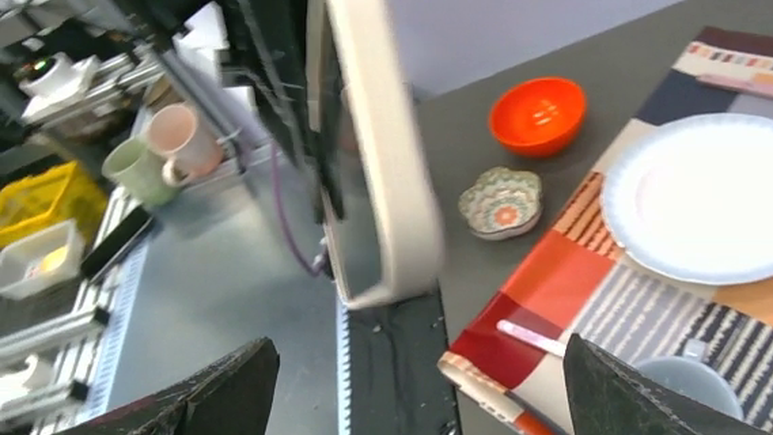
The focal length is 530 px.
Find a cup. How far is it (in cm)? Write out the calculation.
Pixel: (131, 166)
Opposite edges: (114, 149), (169, 200)
Size in pixels = √((169 - 114)² + (200 - 149)²) = 75 px
Actual size ≈ 11.6 cm
Depth = focal length · actual size / size in pixels = 530 · 11.6 / 75 = 82.0 cm
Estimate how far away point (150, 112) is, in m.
1.005
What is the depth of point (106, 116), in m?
1.271
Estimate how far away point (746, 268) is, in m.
0.462
